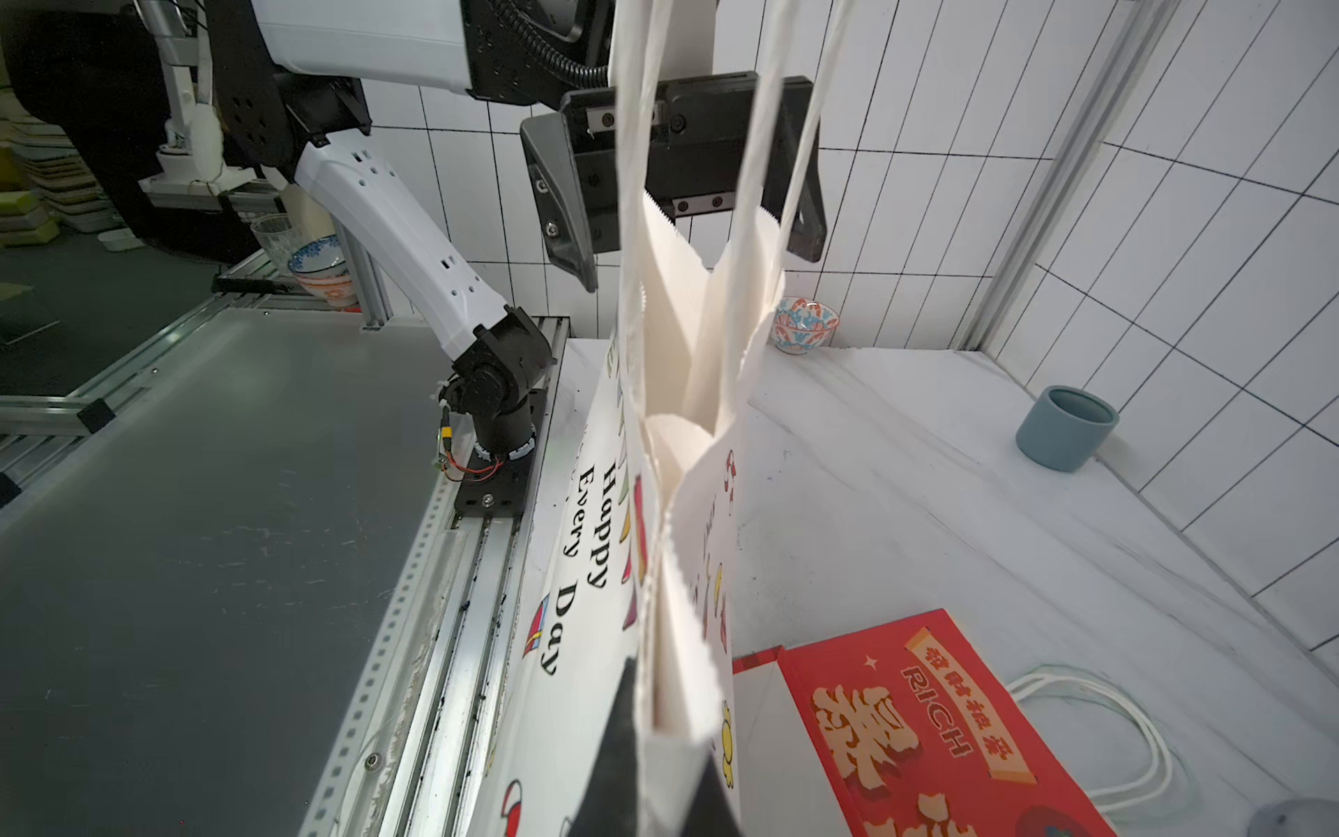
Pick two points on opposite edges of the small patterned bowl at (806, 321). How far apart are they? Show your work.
True size ≈ 8.7 cm
Edge pixels: (798, 353), (811, 301)
Apparent size = sqrt((811 - 798)^2 + (353 - 301)^2) = 54 px
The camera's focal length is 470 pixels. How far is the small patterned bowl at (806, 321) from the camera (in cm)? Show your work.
Distance = focal length * true size / apparent size = 470 * 8.7 / 54 = 75.7 cm
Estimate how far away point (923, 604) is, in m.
0.427
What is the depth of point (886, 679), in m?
0.368
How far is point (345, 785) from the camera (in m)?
0.306
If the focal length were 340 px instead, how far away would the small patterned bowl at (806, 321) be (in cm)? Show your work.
Distance = focal length * true size / apparent size = 340 * 8.7 / 54 = 54.8 cm
